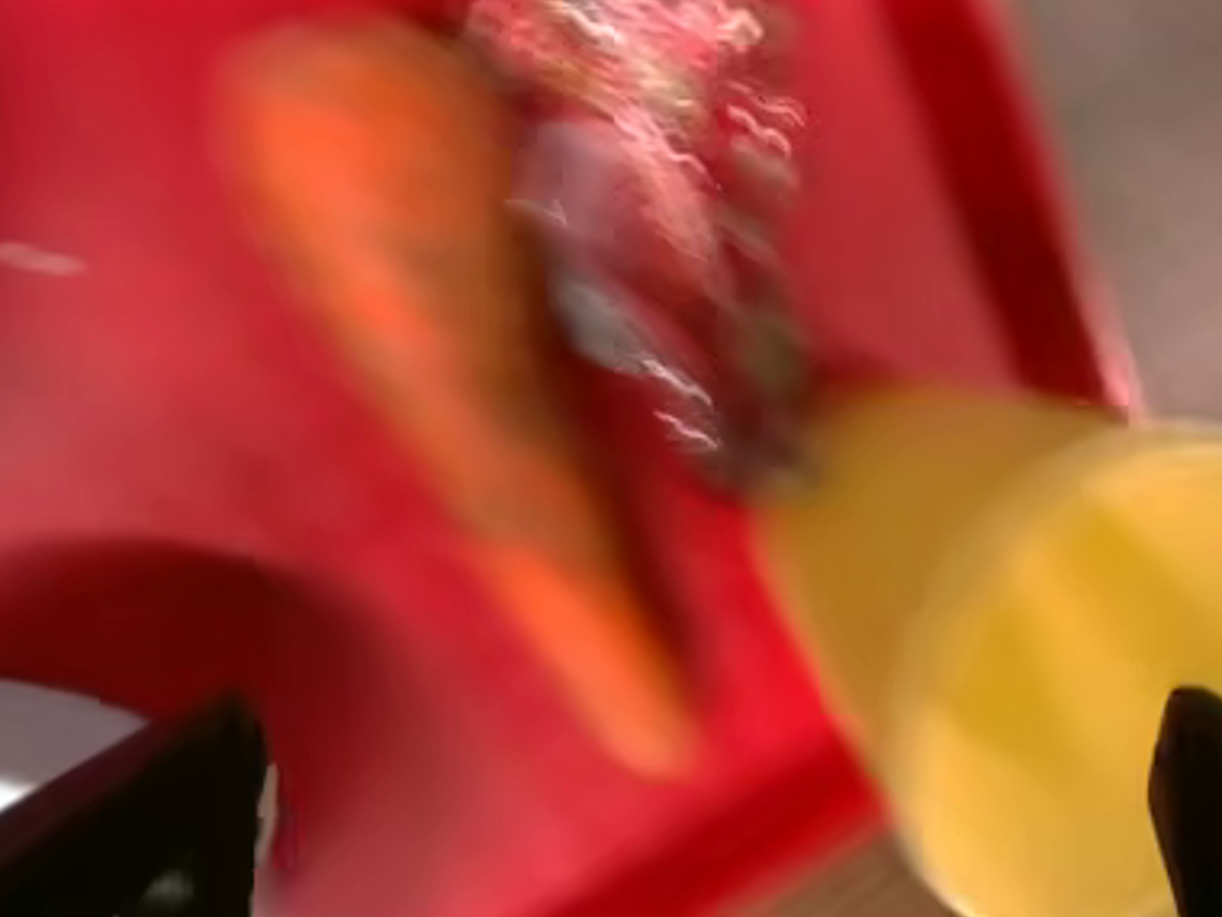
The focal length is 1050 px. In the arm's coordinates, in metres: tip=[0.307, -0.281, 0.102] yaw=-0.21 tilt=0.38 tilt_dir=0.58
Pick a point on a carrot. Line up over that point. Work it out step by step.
Carrot: pixel (371, 123)
Spot straight below the gripper: (575, 477)
Offset right in the image ≈ -0.030 m
Offset up in the image ≈ 0.057 m
Image right, in the arm's axes = (cos(yaw), sin(yaw)) = (cos(-0.21), sin(-0.21)) = (0.978, -0.208)
Image up, in the arm's axes = (-sin(yaw), cos(yaw)) = (0.208, 0.978)
Move = offset right · image right + offset up · image up = -0.030 · (0.978, -0.208) + 0.057 · (0.208, 0.978) = (-0.017, 0.062) m
Goal = tip + move = (0.307, -0.281) + (-0.017, 0.062) = (0.290, -0.219) m
Distance to move = √((-0.017)² + 0.062²) = 0.064 m
Lined up before the move (within 0.02 m)? 0.064 ≥ 0.02, so no
